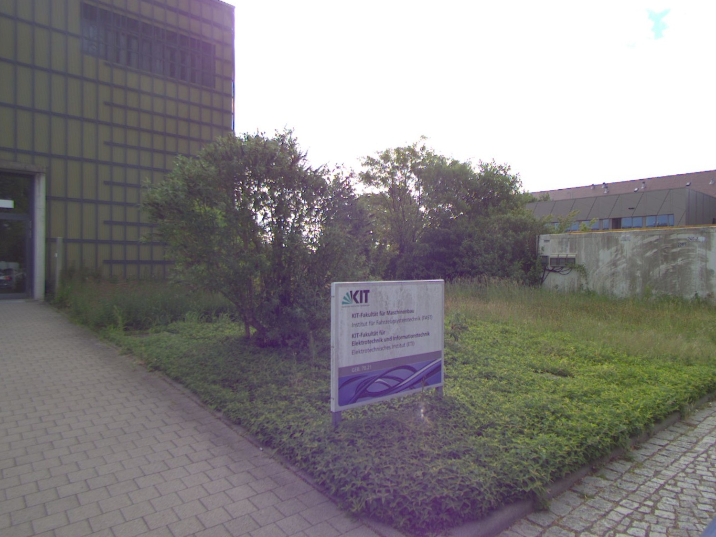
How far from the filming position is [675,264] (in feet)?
47.5

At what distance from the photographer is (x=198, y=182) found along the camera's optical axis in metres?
5.78

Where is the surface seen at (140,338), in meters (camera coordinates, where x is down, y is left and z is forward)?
(1.00, 3.25, 7.14)

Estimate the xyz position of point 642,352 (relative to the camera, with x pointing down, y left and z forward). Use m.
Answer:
(1.25, -4.40, 7.30)

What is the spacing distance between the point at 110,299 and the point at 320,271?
4.04 meters

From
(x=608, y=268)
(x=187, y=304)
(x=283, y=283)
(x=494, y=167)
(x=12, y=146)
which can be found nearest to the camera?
(x=283, y=283)

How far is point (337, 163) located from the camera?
7485mm

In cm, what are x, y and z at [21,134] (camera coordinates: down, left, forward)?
(-360, 943, 1337)

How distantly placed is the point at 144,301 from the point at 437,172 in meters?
15.3

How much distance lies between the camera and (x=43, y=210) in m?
13.4

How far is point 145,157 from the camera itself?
15.5 m

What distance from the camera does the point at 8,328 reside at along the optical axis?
8398 millimetres

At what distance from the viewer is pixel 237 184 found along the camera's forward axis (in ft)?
21.5

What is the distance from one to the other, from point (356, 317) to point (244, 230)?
3608 mm

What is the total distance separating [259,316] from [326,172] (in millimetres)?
2388

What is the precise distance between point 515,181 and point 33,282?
2057 cm

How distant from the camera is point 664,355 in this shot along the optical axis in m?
7.12

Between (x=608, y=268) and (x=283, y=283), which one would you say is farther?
(x=608, y=268)

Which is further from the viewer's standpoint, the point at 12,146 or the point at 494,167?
the point at 494,167

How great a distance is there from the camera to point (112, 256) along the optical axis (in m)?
14.9

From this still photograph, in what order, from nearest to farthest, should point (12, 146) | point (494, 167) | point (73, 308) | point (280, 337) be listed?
point (280, 337) < point (73, 308) < point (12, 146) < point (494, 167)

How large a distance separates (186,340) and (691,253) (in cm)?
1449

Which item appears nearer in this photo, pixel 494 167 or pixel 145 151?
pixel 145 151
